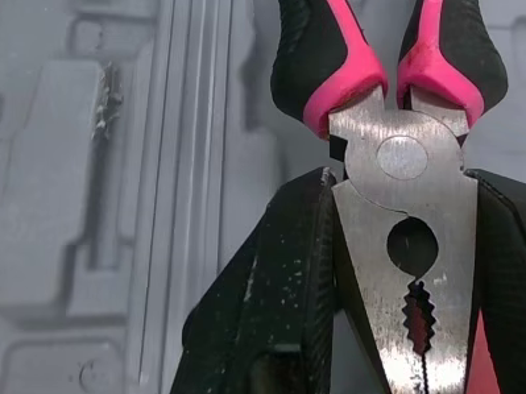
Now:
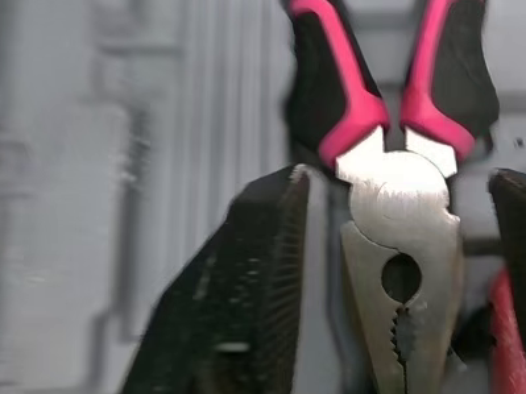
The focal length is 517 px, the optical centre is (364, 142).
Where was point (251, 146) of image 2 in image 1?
[214, 106]
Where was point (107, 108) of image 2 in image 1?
[85, 64]
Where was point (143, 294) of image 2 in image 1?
[111, 228]
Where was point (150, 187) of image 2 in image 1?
[122, 136]
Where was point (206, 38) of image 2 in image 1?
[179, 10]
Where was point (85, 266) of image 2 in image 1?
[59, 200]
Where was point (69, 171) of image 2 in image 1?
[47, 117]
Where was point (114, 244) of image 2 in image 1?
[87, 182]
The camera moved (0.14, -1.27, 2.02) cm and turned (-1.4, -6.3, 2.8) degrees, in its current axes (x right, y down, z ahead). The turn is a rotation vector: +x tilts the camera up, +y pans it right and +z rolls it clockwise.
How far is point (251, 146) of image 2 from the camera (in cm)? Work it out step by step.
In image 1: (214, 106)
Lens distortion: small
With the camera's turn undone = (214, 106) rotated by (1.4, 6.3, -2.8) degrees = (272, 100)
Disparity in y = 100 - 146 = -46 px
Pixels from centre = 100 - 142 = -42 px
Depth = (focal length * move down - pixels from centre * move ahead) / disparity = (517 * (-1.27) - (-42) * 2.02) / (-46) = (-656.59 - (-84.84)) / (-46) = -571.75 / (-46) = 12.4 cm
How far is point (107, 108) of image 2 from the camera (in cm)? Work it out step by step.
In image 1: (85, 64)
Lens distortion: small
With the camera's turn undone = (85, 64) rotated by (1.4, 6.3, -2.8) degrees = (150, 67)
Disparity in x = 150 - 107 = 43 px
Pixels from centre = 150 - 364 = -214 px
Depth = (focal length * move right - pixels from centre * move ahead) / disparity = (517 * 0.14 - (-214) * 2.02) / 43 = (72.38 - (-432.28)) / 43 = 504.66 / 43 = 11.7 cm
